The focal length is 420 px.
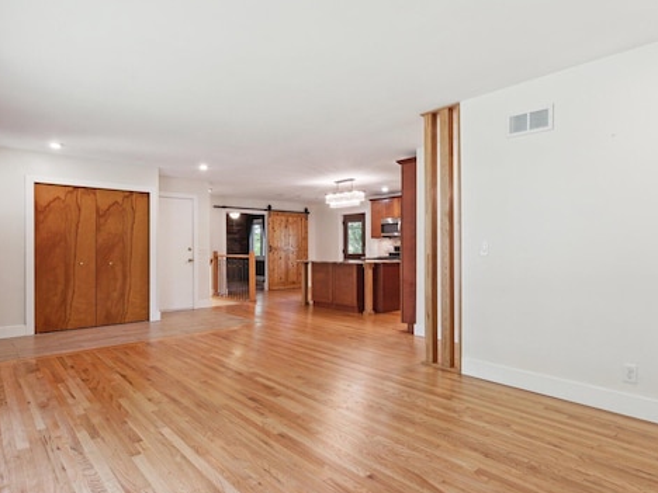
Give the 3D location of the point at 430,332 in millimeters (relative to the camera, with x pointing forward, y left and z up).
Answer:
(4159, -1002, -843)

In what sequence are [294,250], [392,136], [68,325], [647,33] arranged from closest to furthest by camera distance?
[647,33], [392,136], [68,325], [294,250]

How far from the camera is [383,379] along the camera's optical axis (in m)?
3.74

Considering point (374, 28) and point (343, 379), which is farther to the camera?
point (343, 379)

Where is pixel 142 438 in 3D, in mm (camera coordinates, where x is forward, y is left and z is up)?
(2577, 1142, -1179)

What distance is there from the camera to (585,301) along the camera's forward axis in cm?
315

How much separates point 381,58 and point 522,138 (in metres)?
1.42

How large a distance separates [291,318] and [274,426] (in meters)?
4.19

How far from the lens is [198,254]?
8024mm

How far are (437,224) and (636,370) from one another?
2028mm

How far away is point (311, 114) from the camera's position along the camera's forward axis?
4180 millimetres

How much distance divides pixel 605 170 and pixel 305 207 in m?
9.60

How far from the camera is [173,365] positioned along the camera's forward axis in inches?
164

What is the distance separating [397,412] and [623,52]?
297cm

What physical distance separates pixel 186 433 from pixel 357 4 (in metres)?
2.75

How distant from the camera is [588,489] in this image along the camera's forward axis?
81.3 inches

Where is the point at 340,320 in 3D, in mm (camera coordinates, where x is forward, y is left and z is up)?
(6691, -187, -1182)

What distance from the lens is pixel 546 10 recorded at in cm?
237

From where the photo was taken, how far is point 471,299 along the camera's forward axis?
387 centimetres

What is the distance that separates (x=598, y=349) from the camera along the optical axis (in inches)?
122

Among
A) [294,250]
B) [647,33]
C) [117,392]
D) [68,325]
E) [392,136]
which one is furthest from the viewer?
[294,250]

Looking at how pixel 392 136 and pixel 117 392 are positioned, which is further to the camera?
pixel 392 136

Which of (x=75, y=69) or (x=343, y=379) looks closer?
(x=75, y=69)
